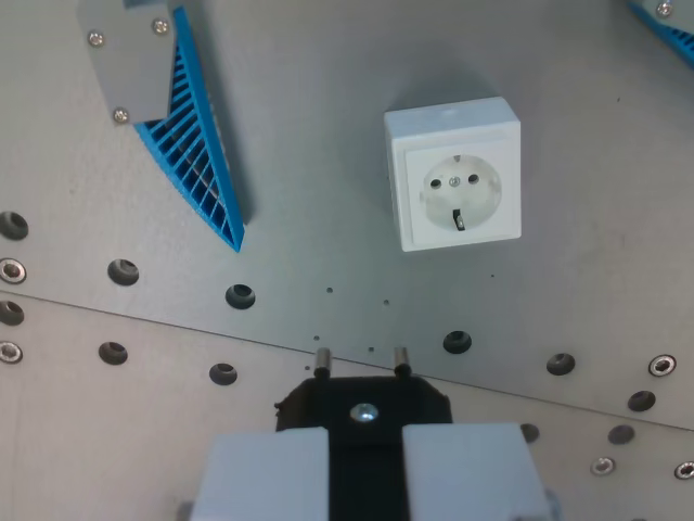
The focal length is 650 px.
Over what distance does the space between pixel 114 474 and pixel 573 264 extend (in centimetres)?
34.9

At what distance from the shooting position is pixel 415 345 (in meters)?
0.422

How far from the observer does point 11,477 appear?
1.577 feet

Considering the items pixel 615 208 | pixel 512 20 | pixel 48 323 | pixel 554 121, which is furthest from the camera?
pixel 48 323

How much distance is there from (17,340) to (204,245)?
14.4cm

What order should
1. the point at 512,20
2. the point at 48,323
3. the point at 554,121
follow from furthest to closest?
1. the point at 48,323
2. the point at 554,121
3. the point at 512,20

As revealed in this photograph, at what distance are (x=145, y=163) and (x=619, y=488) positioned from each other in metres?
0.396

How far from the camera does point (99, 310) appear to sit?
0.411 meters

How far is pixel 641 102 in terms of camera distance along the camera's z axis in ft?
1.149

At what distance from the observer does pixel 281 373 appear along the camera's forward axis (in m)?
0.432

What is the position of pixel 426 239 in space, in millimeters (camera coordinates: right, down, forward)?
(39, -14, 332)

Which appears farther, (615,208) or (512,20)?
(615,208)

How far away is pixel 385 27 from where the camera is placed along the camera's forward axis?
0.332 metres

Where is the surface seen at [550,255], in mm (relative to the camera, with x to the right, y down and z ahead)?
(119, -6, 392)

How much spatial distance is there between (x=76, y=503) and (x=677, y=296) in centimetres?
44.2

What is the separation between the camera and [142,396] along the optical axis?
17.42 inches

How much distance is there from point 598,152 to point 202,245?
9.08 inches

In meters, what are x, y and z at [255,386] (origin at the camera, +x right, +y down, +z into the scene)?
(-0.063, 0.080, 0.437)

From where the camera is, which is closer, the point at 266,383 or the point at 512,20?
the point at 512,20

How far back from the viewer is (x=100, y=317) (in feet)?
1.357

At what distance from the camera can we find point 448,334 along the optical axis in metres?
0.418

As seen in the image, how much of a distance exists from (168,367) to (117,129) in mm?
158

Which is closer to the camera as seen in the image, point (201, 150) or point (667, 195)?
point (201, 150)
